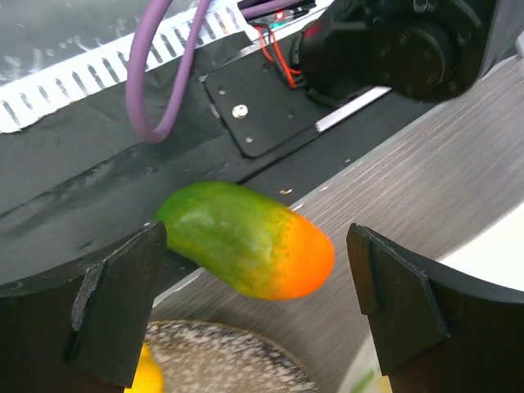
Does the ray from the fingers go within 2.5 cm of the fruit at pixel x=259, y=246? Reply YES or NO.
Answer:
NO
